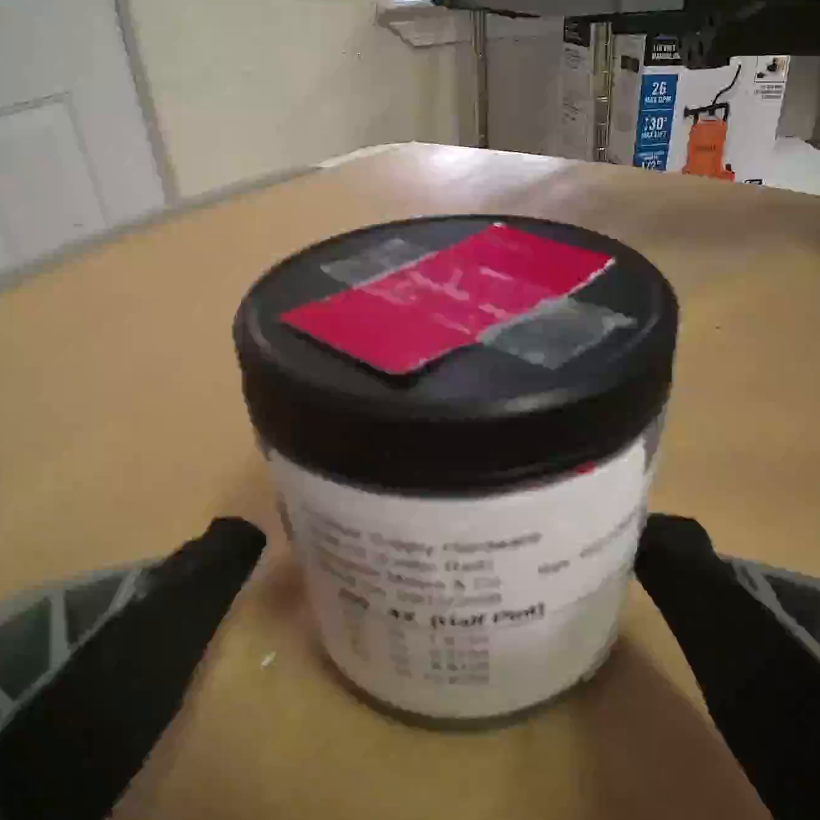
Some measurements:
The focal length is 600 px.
Q1. Ranking the white label located at (457, 606) and the black lid by distance from the camera, which comes out farther? Reply in plain English.
A1. It would be the white label.

Q2. Before I do anything, I need to know how wide the black lid is. (in cm) Reply in plain English.
A2. roughly 5.5 cm

